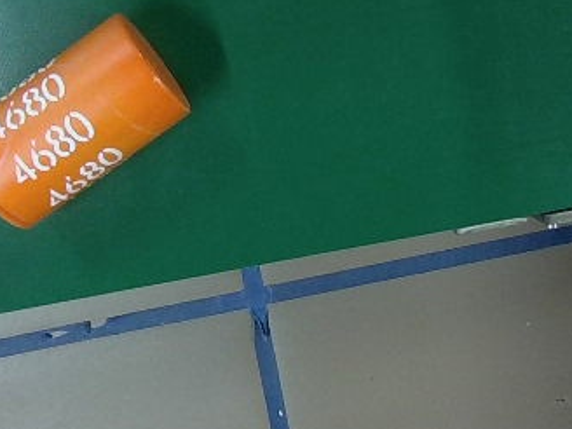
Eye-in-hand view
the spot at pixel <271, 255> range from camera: 34.9 centimeters.
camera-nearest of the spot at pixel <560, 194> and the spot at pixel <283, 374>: The spot at pixel <560, 194>.
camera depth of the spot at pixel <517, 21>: 33.7 centimeters.
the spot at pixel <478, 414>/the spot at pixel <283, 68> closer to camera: The spot at pixel <283, 68>.
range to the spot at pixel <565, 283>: 43.1 centimeters.
